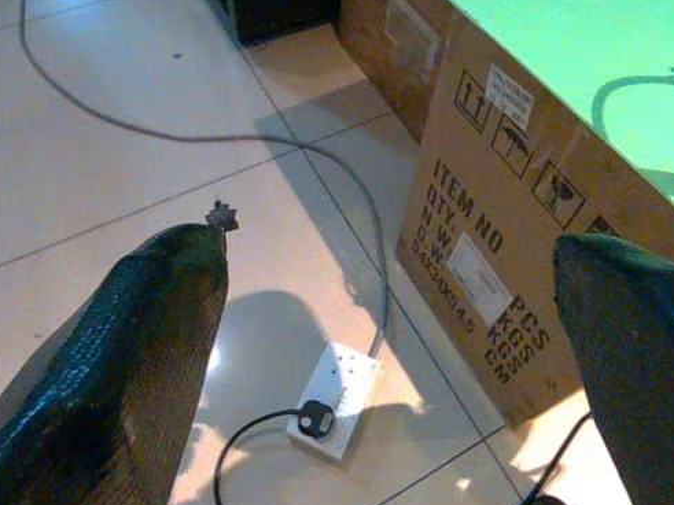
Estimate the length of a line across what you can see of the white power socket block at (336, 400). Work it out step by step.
True size ≈ 7.5 cm
Edge pixels: (307, 387), (361, 412)
Size in pixels = √((361 - 307)² + (412 - 387)²) = 60 px
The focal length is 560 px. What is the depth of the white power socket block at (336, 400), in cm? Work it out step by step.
Depth = focal length · true size / size in pixels = 560 · 7.5 / 60 = 70.0 cm
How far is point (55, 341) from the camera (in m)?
0.065
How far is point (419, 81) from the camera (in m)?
0.882
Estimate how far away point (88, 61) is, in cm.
100.1
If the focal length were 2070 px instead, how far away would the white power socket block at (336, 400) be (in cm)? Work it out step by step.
Depth = focal length · true size / size in pixels = 2070 · 7.5 / 60 = 258.8 cm
